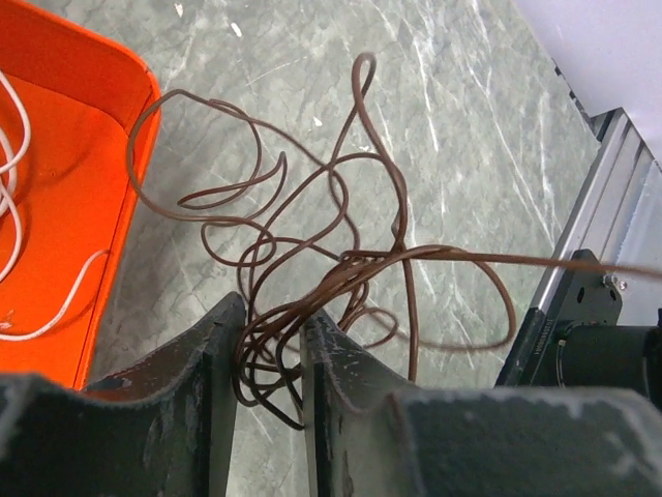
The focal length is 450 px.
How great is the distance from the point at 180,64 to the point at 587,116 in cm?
43.6

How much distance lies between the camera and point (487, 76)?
14.41 inches

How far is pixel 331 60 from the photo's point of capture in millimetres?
275

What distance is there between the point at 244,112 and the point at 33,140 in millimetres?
102

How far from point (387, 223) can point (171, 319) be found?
0.473 ft

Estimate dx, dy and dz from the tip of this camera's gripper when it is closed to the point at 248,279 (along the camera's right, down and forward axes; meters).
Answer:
(-0.021, -0.003, 0.074)

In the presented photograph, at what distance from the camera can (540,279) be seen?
36.5 centimetres

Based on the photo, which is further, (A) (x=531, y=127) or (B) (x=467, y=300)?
(A) (x=531, y=127)

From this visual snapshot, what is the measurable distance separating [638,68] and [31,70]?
20.14 inches

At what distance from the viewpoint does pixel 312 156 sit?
256 mm

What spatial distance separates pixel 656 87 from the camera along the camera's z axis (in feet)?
1.502

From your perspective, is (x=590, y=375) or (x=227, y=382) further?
(x=590, y=375)

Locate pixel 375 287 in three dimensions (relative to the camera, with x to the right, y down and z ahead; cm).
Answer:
(2.6, 2.3, 26.8)

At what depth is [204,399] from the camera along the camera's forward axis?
8.0cm

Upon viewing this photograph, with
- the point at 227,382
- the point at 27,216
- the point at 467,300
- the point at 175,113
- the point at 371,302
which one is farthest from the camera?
the point at 467,300

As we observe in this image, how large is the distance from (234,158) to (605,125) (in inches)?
16.87

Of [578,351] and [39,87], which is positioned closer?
[39,87]

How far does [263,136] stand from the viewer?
0.240 m

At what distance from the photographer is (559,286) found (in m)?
0.370

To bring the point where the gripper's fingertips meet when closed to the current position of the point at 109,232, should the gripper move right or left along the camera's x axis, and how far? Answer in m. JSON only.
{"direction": "left", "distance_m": 0.076}

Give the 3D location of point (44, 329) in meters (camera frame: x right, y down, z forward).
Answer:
(-0.104, 0.030, 0.152)

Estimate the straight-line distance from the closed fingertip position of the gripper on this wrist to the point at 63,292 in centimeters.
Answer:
9.1

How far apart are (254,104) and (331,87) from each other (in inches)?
2.20

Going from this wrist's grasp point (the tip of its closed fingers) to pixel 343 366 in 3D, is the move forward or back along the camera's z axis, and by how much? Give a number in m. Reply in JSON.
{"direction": "back", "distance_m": 0.061}

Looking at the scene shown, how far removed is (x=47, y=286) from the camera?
168mm

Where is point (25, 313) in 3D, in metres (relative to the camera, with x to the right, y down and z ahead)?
(-0.119, 0.025, 0.162)

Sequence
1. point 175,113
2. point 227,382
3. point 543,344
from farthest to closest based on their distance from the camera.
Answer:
point 543,344 > point 175,113 > point 227,382
